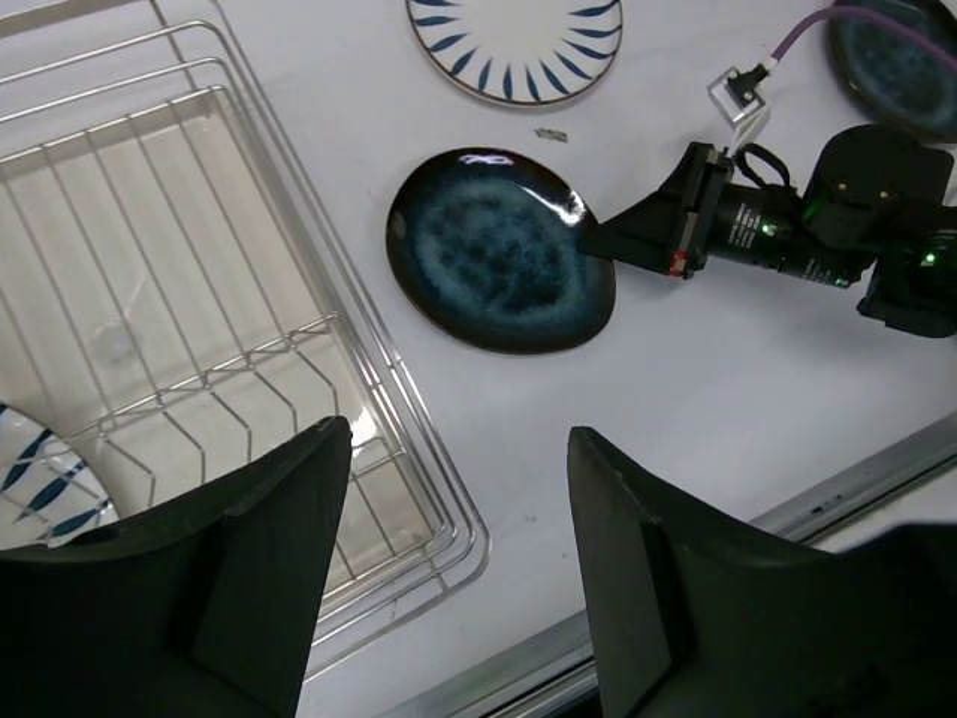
the dish rack at column 187, row 313 separation from fingertips: 35.4 centimetres
the dark blue plate at column 486, row 225 left-right offset: right 1.0 centimetres
estimated depth of the dark blue plate at column 486, row 225: 49.7 centimetres
